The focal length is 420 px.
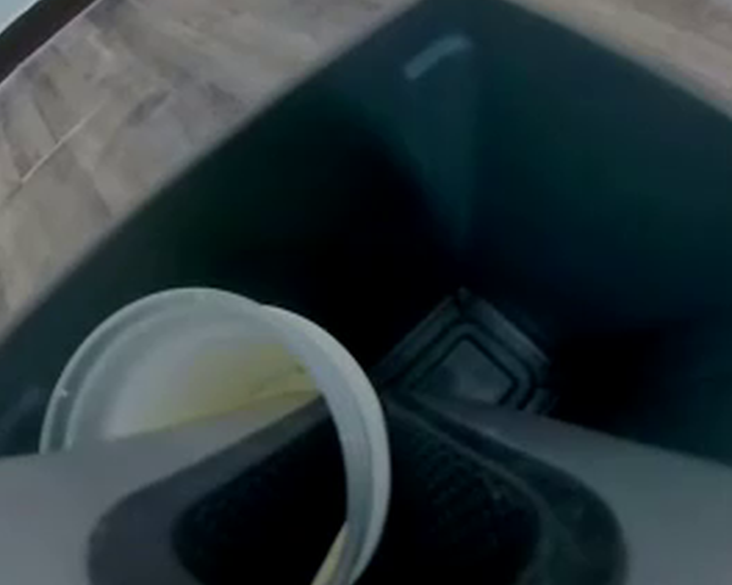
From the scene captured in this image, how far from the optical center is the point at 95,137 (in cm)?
56.0

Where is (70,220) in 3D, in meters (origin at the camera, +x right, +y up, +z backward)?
(-0.414, 0.082, -0.514)

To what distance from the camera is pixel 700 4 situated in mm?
420

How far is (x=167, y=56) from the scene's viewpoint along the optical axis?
0.591 metres

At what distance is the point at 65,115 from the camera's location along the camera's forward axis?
0.602 meters

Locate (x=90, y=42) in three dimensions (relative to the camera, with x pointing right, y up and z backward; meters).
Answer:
(-0.588, 0.488, -0.675)

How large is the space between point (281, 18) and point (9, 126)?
598 millimetres

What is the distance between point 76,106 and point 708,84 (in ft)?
3.183

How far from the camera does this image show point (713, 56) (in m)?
0.393

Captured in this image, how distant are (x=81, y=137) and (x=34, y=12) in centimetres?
48.5

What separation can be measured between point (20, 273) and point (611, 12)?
0.913m

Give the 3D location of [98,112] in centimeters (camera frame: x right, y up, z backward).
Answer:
(-45.1, 27.8, -58.2)

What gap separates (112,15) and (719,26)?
1.136 metres

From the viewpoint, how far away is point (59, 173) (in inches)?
21.76

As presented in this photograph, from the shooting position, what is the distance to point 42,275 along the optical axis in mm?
493

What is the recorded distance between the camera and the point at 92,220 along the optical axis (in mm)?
504

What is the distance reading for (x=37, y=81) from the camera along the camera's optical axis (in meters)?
0.671
